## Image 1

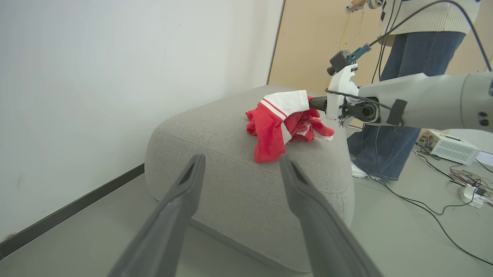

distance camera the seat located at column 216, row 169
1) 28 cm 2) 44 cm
2
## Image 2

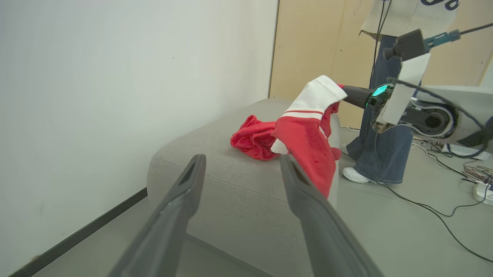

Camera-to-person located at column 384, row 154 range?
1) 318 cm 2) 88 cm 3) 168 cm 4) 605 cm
2
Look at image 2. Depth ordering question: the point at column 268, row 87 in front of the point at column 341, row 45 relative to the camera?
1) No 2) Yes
1
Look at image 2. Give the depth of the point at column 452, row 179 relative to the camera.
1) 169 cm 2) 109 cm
2
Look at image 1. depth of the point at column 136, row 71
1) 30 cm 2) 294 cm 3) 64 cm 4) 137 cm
3
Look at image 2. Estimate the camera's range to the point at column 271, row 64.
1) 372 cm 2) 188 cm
2
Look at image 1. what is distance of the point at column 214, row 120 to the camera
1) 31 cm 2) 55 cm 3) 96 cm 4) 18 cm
2
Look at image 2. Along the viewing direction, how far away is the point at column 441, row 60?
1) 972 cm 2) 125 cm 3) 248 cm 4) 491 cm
2
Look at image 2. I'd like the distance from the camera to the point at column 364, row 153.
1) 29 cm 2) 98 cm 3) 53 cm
2
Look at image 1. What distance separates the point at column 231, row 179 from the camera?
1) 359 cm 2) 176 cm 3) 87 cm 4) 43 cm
4
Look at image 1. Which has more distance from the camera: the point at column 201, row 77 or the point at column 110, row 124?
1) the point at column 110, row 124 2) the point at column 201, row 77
2
